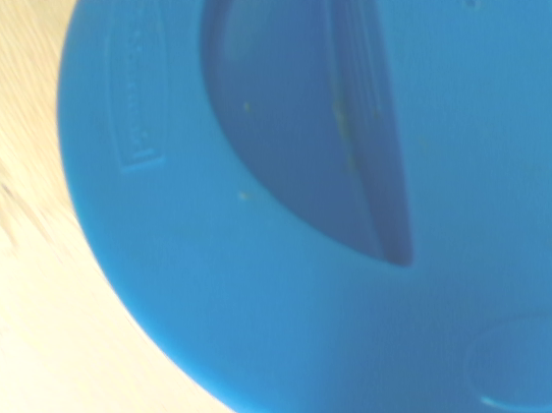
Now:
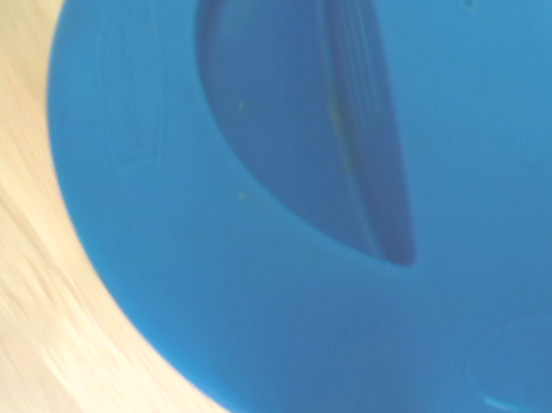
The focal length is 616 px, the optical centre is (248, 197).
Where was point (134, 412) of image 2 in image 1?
[117, 377]
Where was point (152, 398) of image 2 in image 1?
[140, 364]
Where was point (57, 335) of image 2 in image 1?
[25, 288]
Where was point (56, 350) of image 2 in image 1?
[23, 304]
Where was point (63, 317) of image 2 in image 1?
[34, 269]
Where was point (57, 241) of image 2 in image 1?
[30, 176]
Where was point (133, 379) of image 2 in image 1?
[120, 343]
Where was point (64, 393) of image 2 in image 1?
[31, 351]
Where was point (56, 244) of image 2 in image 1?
[28, 180]
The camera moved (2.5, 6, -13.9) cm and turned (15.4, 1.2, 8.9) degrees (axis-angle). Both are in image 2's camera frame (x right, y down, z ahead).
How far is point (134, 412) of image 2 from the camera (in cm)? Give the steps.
Match in image 1: (117, 377)
Lens distortion: small
Corrected for the turn = (117, 377) rotated by (-15.4, -1.2, -8.9) degrees = (133, 601)
Disparity in y = 601 - 412 = 189 px
Pixels from centre = 601 - 197 = 404 px
Depth = (focal length * move down - pixels from centre * move ahead) / disparity = (616 * 6 - 404 * (-13.9)) / 189 = (3696 - (-5615.6)) / 189 = 9311.6 / 189 = 49.3 cm
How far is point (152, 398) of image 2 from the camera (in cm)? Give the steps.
Match in image 1: (140, 364)
Lens distortion: small
Corrected for the turn = (140, 364) rotated by (-15.4, -1.2, -8.9) degrees = (157, 580)
Disparity in y = 580 - 398 = 182 px
Pixels from centre = 580 - 197 = 383 px
Depth = (focal length * move down - pixels from centre * move ahead) / disparity = (616 * 6 - 383 * (-13.9)) / 182 = (3696 - (-5323.7)) / 182 = 9019.7 / 182 = 49.6 cm
